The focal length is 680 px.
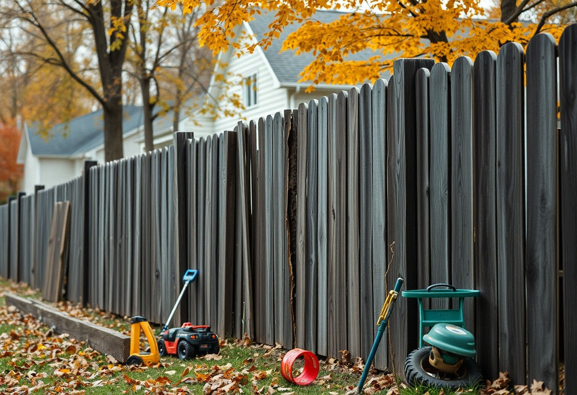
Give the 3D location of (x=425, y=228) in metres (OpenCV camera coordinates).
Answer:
(0.92, 0.20, 4.57)

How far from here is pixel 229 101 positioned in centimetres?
2072

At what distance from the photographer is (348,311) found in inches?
207

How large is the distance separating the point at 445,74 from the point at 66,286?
9.08 metres

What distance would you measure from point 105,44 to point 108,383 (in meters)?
14.0

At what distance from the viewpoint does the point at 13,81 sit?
883 inches

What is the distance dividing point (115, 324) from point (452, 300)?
18.3 ft

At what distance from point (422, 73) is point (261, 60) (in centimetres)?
1705

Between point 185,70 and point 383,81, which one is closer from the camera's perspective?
point 383,81

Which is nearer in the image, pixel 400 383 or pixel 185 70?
pixel 400 383

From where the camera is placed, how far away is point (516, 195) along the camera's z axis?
3.94 m

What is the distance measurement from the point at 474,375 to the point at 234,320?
10.9 feet

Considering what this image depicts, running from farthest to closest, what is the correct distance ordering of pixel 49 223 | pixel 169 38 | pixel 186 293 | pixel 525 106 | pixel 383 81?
1. pixel 169 38
2. pixel 49 223
3. pixel 186 293
4. pixel 383 81
5. pixel 525 106

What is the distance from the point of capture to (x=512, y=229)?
13.1 ft

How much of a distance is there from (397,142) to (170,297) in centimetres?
422

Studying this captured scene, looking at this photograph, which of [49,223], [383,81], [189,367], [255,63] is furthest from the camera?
[255,63]

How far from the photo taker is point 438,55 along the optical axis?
894cm

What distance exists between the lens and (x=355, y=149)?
5.16 m

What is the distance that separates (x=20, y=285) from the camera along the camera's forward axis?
16.0 m

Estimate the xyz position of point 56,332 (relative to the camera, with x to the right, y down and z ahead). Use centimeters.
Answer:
(-273, 158, 804)

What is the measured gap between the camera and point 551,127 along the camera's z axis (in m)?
3.72

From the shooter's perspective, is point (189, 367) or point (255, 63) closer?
point (189, 367)

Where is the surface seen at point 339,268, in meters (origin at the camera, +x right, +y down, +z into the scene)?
(0.40, 0.55, 5.33)
